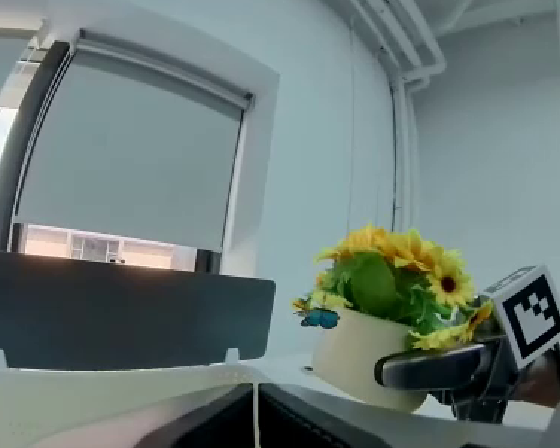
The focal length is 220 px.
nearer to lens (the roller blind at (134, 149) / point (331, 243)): the roller blind at (134, 149)
